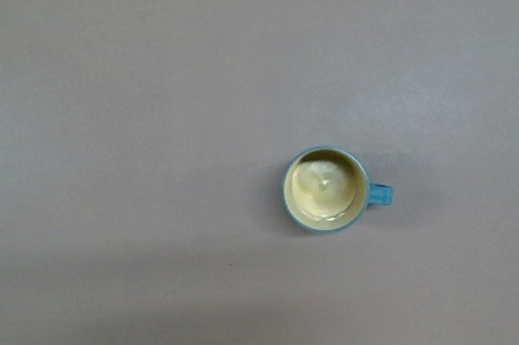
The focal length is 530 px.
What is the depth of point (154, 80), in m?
0.58
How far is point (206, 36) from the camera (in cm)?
57.7
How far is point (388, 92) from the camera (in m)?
0.58
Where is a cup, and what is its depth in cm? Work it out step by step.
Pixel: (329, 190)
Edge pixels: (288, 209), (363, 168)
Apparent size = sqrt((363 - 288)**2 + (209 - 168)**2) = 85 px
True size ~ 9.0 cm
Depth = focal length * true size / apparent size = 530 * 9.0 / 85 = 56.1 cm
